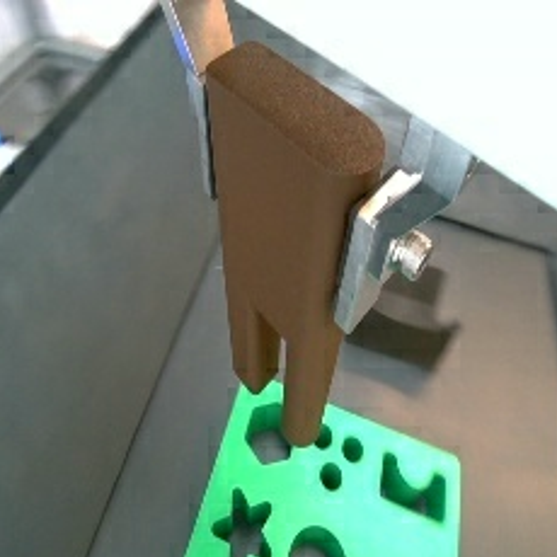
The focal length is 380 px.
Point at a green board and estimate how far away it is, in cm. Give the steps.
Pixel: (366, 538)
Edges: (204, 501), (458, 501)
Apparent size = 458 - 204 = 254 px
Real size ~ 24.0 cm
Depth = focal length * real size / apparent size = 380 * 24.0 / 254 = 35.9 cm
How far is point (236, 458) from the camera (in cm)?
37.0
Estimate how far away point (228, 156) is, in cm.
14.0
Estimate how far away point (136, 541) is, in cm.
38.0
